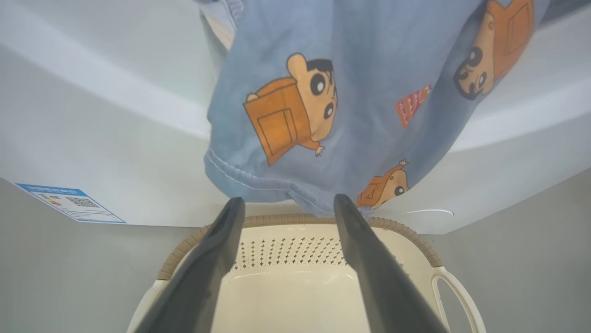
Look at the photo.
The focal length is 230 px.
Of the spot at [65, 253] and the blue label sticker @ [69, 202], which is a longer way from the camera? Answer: The spot at [65, 253]
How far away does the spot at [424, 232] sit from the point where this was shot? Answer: 379 mm
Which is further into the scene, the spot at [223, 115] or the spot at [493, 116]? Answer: The spot at [493, 116]
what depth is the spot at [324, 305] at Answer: 305 mm
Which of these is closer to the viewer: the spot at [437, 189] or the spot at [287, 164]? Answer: The spot at [287, 164]
